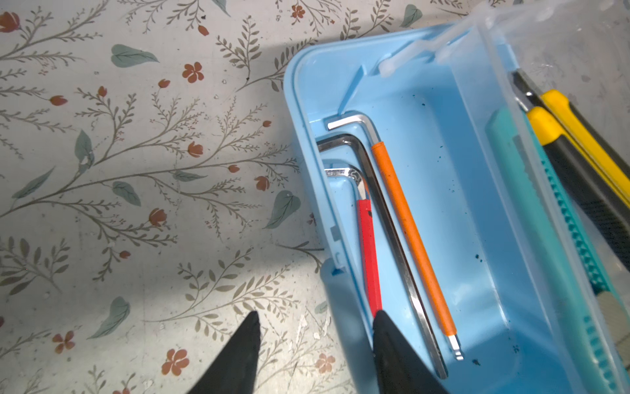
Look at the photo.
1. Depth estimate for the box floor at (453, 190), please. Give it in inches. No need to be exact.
Close to 8 in.
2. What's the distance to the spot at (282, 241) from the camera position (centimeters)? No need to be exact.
Estimated at 17 cm.
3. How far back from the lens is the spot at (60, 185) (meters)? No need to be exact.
It's roughly 0.15 m from the lens.
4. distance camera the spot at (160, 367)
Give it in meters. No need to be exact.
It's about 0.15 m away.
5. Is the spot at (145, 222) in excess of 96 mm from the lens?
Yes
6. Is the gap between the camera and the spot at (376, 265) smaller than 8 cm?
No
